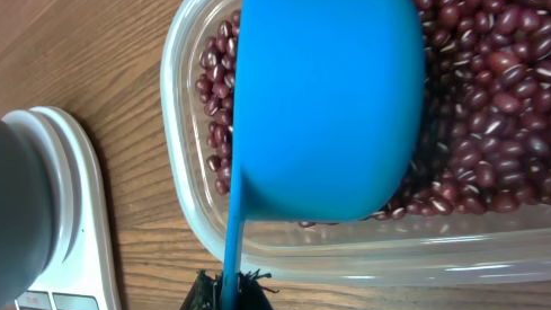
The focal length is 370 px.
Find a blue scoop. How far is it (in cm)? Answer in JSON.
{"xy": [331, 73], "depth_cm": 9.2}
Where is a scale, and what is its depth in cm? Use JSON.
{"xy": [68, 304], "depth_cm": 29.9}
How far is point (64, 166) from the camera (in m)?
0.27
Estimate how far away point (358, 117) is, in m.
0.09
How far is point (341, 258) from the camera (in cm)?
11.4
